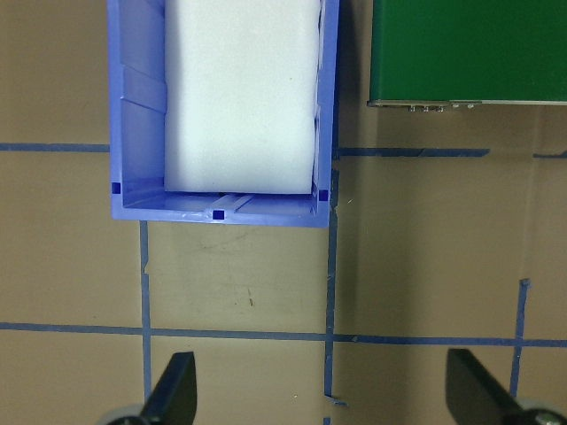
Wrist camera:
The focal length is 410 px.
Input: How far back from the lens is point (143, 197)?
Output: about 43 cm
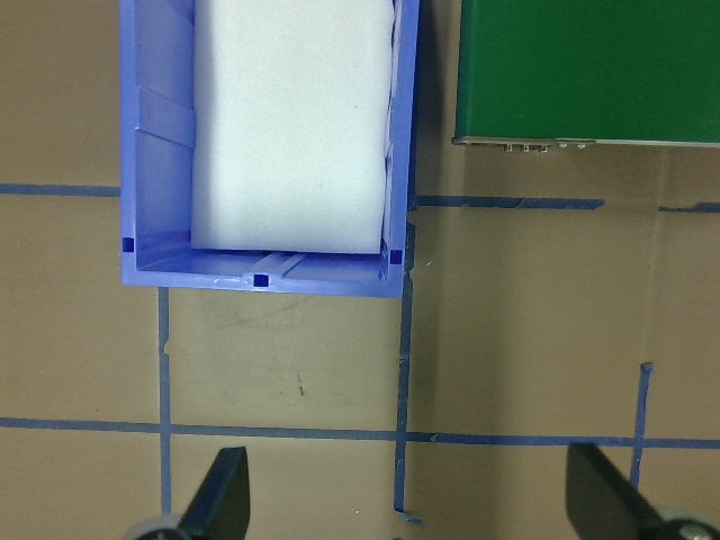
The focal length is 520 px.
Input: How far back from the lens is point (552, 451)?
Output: about 53 cm
